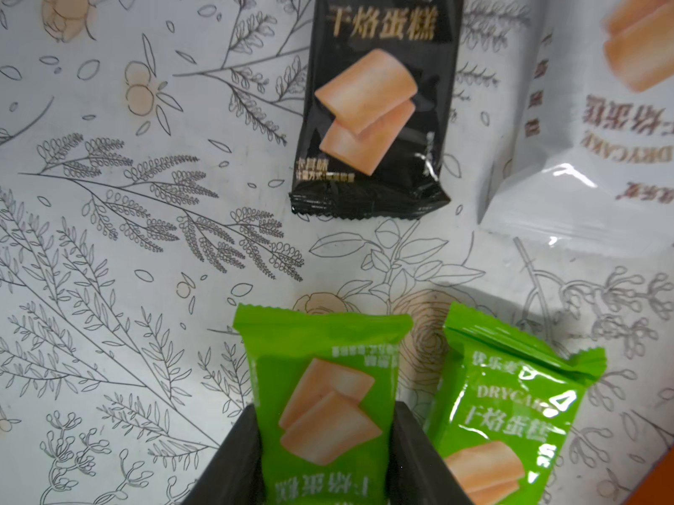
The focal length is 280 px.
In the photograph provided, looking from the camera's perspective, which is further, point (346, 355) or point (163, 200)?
point (163, 200)

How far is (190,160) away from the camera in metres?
0.103

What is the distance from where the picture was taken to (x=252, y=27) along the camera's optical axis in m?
0.097

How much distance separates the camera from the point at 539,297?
0.108 meters

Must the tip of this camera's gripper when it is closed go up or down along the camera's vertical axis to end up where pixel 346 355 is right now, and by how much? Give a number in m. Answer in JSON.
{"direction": "up", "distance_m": 0.025}

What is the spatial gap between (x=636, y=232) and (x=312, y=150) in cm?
10.4

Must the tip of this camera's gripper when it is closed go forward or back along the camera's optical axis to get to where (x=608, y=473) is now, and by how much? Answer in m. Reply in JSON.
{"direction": "forward", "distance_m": 0.022}

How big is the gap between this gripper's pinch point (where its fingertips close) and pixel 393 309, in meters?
0.043

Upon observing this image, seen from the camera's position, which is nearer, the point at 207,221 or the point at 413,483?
the point at 413,483

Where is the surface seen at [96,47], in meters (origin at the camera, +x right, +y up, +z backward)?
(-0.087, 0.069, -0.098)

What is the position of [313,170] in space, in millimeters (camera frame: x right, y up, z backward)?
(-8, 25, -91)

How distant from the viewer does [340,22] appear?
0.082 m

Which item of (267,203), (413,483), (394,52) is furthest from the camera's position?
(267,203)

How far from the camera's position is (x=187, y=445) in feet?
0.386

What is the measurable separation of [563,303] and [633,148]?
0.165 feet

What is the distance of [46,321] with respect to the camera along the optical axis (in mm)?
112

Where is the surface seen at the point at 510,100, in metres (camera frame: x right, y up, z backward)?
(0.058, 0.048, -0.100)

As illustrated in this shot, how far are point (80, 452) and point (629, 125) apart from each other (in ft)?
0.761

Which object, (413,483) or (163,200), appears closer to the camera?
(413,483)

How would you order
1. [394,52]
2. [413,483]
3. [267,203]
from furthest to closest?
[267,203] > [394,52] > [413,483]

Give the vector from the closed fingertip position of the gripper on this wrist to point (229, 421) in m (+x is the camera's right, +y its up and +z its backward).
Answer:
(-0.039, -0.015, -0.021)

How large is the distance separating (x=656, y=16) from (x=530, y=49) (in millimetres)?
28

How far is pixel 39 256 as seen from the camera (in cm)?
10.8

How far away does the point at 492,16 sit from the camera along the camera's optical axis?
0.096 meters

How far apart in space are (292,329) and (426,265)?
2.19 inches

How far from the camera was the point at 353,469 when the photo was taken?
0.268ft

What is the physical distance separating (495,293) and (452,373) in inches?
1.25
